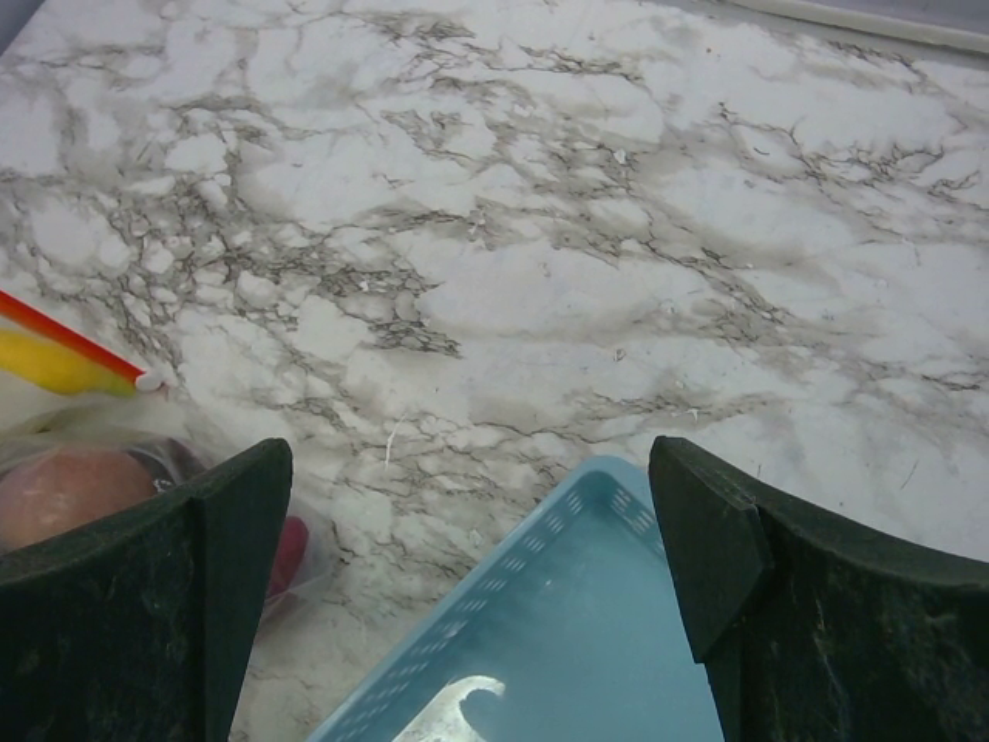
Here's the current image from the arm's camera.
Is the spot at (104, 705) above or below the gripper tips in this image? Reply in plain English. The spot at (104, 705) appears below the gripper tips in the image.
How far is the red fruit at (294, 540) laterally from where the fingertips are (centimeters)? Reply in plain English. Measured sideways from the fingers, the position of the red fruit at (294, 540) is 10.7cm to the left.
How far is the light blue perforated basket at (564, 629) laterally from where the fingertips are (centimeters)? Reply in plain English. Measured sideways from the fingers, the position of the light blue perforated basket at (564, 629) is 4.5cm to the right.
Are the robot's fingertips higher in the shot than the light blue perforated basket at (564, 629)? Yes.
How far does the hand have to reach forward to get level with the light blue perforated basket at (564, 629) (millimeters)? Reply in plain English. The gripper's remaining advance to be level with the light blue perforated basket at (564, 629) is 24mm.
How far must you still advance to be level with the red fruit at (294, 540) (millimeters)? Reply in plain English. The gripper's remaining advance to be level with the red fruit at (294, 540) is 66mm.
